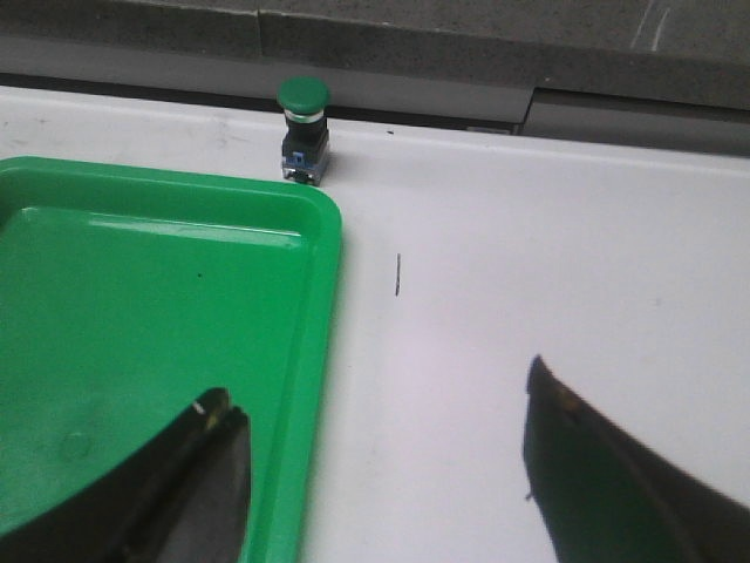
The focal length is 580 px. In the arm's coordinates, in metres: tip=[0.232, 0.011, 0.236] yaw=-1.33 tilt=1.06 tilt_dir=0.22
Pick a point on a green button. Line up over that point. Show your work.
Green button: pixel (302, 94)
Going straight down, the gripper lands: below the picture
Error right in the picture ~ -0.048 m
Error up in the picture ~ 0.312 m
Picture right, in the arm's axes = (cos(yaw), sin(yaw)) = (cos(-1.33), sin(-1.33)) = (0.238, -0.971)
Picture up, in the arm's axes = (-sin(yaw), cos(yaw)) = (0.971, 0.238)
Move = error right * picture right + error up * picture up = -0.048 * (0.238, -0.971) + 0.312 * (0.971, 0.238) = (0.292, 0.121) m
New position = tip + move = (0.232, 0.011) + (0.292, 0.121) = (0.524, 0.132) m
Distance to move = sqrt(0.292**2 + 0.121**2) = 0.316 m
Already lined up (within 0.02 m)? 0.316 >= 0.02, so no
